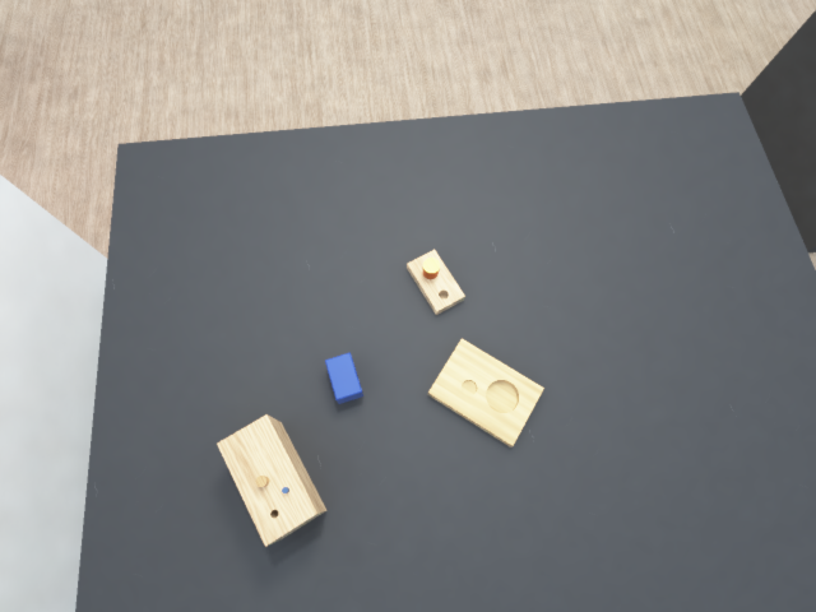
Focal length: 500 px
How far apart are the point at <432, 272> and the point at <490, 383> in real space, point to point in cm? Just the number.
12
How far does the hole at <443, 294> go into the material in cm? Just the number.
1
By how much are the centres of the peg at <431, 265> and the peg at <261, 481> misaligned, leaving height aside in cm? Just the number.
25
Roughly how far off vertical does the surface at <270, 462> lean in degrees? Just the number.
90
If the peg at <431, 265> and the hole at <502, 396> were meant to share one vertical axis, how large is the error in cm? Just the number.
14
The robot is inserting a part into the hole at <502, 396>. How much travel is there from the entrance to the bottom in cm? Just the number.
1
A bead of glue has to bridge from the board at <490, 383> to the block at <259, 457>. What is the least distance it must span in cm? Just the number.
13
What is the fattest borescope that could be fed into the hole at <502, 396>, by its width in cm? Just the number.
3
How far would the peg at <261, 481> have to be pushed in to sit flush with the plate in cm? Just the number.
1
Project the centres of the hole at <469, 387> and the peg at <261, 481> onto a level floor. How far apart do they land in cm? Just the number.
20
